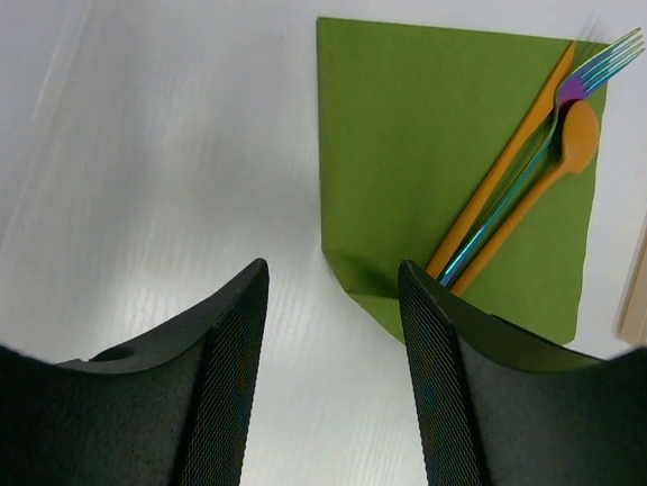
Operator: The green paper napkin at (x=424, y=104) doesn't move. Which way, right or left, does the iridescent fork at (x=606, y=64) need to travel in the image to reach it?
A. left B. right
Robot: A
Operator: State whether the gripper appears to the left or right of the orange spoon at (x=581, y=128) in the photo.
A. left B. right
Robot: A
